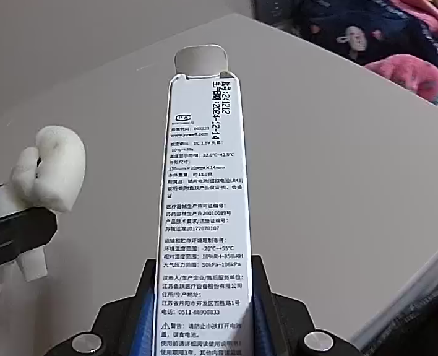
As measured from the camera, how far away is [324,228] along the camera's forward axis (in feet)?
0.913

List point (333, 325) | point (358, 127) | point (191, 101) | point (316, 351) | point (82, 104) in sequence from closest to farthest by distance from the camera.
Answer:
point (316, 351), point (191, 101), point (333, 325), point (358, 127), point (82, 104)

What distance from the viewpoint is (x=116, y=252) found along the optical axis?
0.954 ft

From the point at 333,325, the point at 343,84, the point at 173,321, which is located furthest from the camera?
the point at 343,84

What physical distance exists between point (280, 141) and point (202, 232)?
0.257 metres

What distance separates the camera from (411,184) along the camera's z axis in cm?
29.3

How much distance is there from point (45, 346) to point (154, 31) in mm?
473

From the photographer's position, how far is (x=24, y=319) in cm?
25.4

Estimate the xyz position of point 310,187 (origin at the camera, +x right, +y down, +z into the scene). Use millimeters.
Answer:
(76, 8, 309)

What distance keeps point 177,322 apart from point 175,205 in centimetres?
3.5

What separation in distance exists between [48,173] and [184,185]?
2.36 inches

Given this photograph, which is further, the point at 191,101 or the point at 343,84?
the point at 343,84

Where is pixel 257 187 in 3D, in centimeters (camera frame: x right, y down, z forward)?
(3.2, 0.8, 31.7)

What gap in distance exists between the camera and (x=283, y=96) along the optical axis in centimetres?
40.7

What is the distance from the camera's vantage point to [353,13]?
55.9cm

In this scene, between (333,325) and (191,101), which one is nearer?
(191,101)

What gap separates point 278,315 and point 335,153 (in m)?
0.264

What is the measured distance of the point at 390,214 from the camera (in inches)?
10.89

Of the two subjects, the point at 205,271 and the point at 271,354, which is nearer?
the point at 271,354

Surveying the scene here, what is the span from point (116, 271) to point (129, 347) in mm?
212

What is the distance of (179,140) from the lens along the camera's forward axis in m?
0.127

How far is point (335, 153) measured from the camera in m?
0.332

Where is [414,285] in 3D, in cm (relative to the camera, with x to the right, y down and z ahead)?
(14.4, 7.8, 24.4)
